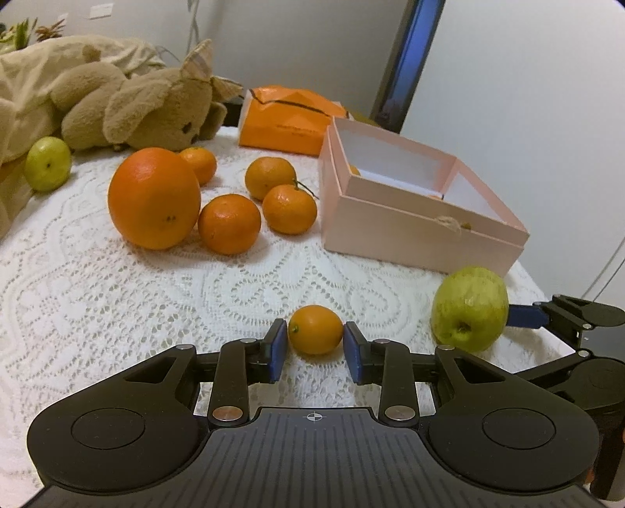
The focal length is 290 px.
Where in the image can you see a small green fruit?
[48, 163]

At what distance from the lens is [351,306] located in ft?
0.636

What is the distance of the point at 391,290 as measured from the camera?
0.219m

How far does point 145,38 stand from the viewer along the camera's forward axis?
1141 mm

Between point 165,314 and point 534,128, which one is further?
point 534,128

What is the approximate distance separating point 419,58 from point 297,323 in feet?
11.357

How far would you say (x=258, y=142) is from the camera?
36.3cm

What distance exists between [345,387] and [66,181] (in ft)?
1.080

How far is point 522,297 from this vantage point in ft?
0.860

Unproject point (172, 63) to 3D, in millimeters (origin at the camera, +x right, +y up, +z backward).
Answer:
(-834, 1164, -1310)

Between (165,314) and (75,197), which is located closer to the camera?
(165,314)

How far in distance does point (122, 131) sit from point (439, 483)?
33.6cm

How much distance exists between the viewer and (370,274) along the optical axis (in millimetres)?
227

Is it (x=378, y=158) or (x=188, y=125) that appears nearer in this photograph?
(x=188, y=125)

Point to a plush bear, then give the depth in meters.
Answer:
(156,111), 0.250 meters

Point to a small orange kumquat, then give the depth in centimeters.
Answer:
(315, 330), 13.8 centimeters

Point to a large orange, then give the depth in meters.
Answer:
(154, 197), 0.155 meters

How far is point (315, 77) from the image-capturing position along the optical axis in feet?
5.331

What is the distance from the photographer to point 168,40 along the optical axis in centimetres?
119.5

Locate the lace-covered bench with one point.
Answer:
(156,305)

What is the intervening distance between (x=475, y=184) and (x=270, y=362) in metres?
0.349

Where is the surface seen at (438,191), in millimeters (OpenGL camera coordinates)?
(193, 103, -412)
